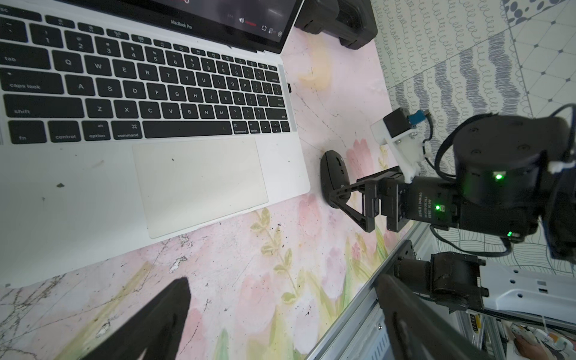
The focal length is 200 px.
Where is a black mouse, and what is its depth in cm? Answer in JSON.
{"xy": [334, 179], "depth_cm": 34.5}
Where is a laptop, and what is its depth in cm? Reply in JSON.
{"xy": [151, 141], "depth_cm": 19.9}
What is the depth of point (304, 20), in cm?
36.6
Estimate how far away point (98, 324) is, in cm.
16.3
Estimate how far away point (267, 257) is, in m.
0.269
